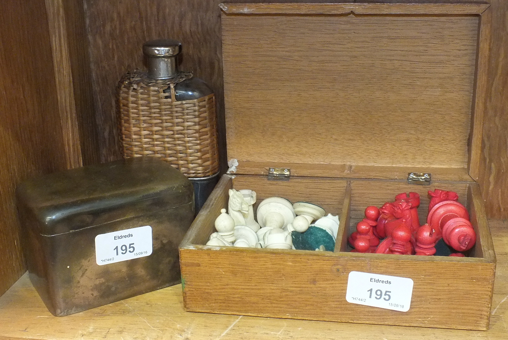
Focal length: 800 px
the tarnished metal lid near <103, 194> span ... 103 mm
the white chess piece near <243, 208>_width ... 19 mm
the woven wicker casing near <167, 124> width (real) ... 69 mm
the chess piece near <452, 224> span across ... 24 mm
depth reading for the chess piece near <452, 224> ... 501 mm
